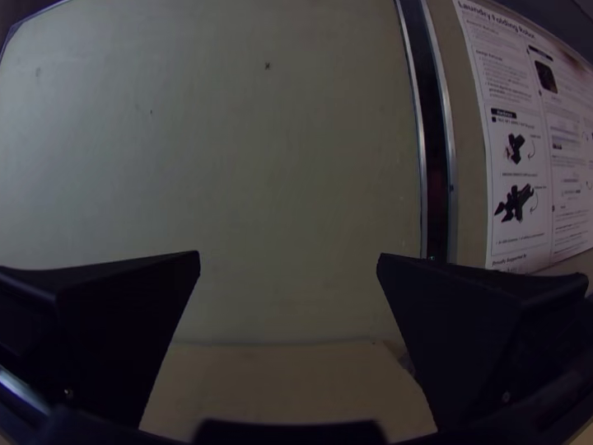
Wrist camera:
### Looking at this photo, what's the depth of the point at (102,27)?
roughly 0.546 meters

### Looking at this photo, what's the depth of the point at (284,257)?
roughly 0.629 meters

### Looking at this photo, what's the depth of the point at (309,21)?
roughly 0.601 meters

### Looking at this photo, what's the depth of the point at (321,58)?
roughly 0.610 meters

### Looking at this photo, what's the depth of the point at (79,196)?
roughly 0.582 meters

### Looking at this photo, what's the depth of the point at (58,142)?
roughly 0.563 meters

